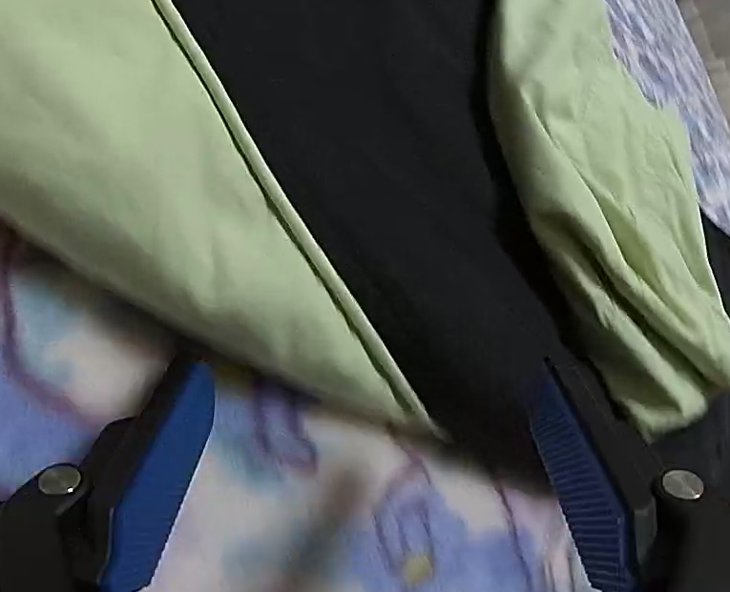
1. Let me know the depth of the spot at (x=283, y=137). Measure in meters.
0.131 m.
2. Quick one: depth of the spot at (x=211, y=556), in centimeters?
11.5 cm.
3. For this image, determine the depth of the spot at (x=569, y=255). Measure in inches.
8.1 in.
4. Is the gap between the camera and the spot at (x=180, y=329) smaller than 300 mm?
Yes.
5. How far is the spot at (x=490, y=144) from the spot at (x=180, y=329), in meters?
0.139 m.
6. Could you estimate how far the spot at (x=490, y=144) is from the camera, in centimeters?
21.3 cm.
